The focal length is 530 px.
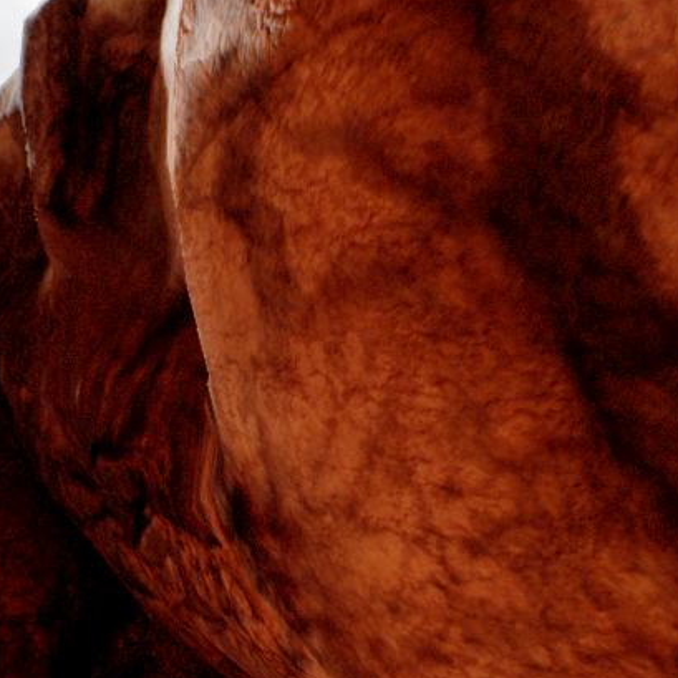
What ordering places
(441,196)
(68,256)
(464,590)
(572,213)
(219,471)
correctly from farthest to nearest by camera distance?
(68,256) > (219,471) > (464,590) > (441,196) > (572,213)

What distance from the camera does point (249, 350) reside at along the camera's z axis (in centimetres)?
355

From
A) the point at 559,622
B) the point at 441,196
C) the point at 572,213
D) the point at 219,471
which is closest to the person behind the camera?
the point at 572,213

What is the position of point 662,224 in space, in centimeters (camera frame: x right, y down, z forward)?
(134, -47, 228)

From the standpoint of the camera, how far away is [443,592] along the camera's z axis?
3.02 meters

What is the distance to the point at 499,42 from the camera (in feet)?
8.34

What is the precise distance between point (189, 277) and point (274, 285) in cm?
90

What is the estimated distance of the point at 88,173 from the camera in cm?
693

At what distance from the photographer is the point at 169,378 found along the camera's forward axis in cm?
587

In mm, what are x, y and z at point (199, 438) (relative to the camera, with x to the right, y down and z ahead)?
(-1457, 1050, 5438)

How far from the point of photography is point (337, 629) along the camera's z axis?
3.83 metres

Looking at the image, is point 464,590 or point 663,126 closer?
point 663,126

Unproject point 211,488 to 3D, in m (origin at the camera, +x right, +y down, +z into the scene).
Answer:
(-1.16, 1.36, 4.69)

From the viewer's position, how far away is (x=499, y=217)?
2.38 metres

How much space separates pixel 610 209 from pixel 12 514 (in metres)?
13.4

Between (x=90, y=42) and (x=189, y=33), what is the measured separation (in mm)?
4072

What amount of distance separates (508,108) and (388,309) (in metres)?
1.04

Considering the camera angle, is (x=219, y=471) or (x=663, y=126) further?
(x=219, y=471)

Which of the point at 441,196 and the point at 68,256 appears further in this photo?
the point at 68,256

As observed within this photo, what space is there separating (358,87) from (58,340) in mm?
6632

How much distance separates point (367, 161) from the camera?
2763 millimetres

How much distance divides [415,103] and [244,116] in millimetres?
1143

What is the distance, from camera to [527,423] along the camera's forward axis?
244 cm
